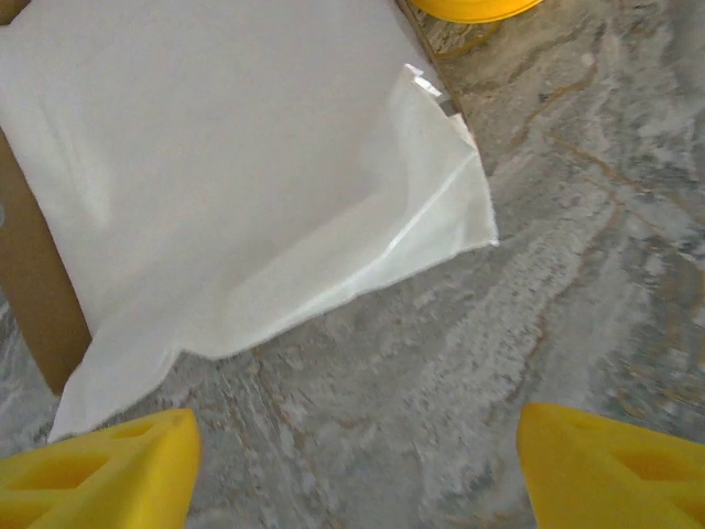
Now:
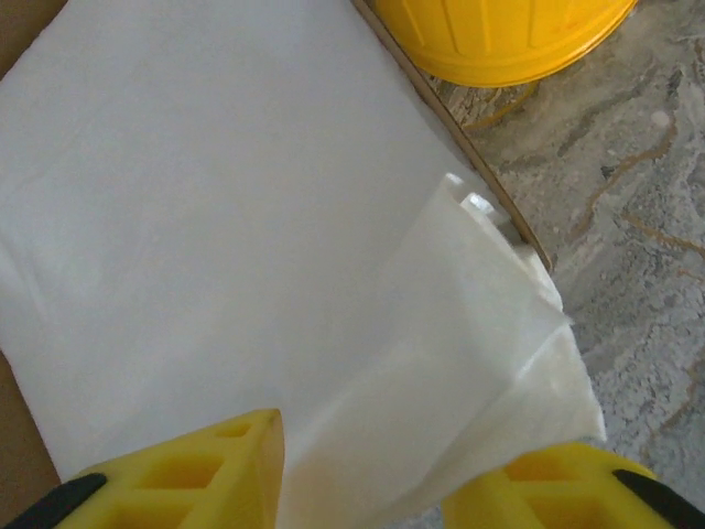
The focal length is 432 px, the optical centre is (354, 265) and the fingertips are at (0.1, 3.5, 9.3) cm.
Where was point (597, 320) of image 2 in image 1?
[521, 213]
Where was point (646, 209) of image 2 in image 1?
[567, 130]
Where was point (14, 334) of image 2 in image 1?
[52, 195]
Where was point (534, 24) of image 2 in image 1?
out of view
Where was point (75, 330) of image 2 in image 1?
[107, 193]
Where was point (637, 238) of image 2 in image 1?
[557, 151]
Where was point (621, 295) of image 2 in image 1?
[540, 195]
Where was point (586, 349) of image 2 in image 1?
[509, 235]
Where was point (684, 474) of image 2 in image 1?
[566, 331]
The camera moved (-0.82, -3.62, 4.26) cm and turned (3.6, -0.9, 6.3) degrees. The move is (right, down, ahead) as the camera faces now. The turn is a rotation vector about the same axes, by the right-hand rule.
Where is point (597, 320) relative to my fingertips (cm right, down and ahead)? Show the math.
Same point in image 1: (521, 213)
Lens distortion: small
Corrected for the turn = (521, 213) rotated by (-3.6, 0.9, -6.3) degrees = (522, 222)
Disparity in y = 222 - 320 = -98 px
Pixels from centre = 222 - 265 = -43 px
Depth = (focal length × move down - pixels from centre × move ahead) / disparity = (432 × (-3.62) - (-43) × 4.26) / (-98) = (-1563.84 - (-183.18)) / (-98) = -1380.66 / (-98) = 14.1 cm
Right of the camera = (x - centre x) × depth / focal length = (597 - 354) × 14.1 / 432 = 7.9 cm
Down from the camera = (y - centre y) × depth / focal length = (320 - 265) × 14.1 / 432 = 1.8 cm
From the fingertips = (right, down, depth) - fingertips = (7.9, 1.8, 14.1) - (0.1, 3.5, 9.3) = (7.8, -1.7, 4.8) cm
Between the fingers? no
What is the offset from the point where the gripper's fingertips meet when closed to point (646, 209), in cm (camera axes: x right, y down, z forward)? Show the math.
Same point in image 1: (567, 130)
Lens distortion: small
Corrected for the turn = (567, 130) rotated by (-3.6, 0.9, -6.3) degrees = (557, 136)
Disparity in x = 557 - 646 = -89 px
Pixels from centre = 557 - 354 = 203 px
Depth = (focal length × move right - pixels from centre × move ahead) / disparity = (432 × (-0.82) - 203 × 4.26) / (-89) = (-354.24 - 864.78) / (-89) = -1219.02 / (-89) = 13.7 cm
Right of the camera = (x - centre x) × depth / focal length = (646 - 354) × 13.7 / 432 = 9.3 cm
Down from the camera = (y - centre y) × depth / focal length = (209 - 265) × 13.7 / 432 = -1.8 cm
From the fingertips = (right, down, depth) - fingertips = (9.3, -1.8, 13.7) - (0.1, 3.5, 9.3) = (9.2, -5.3, 4.4) cm
Between the fingers? no
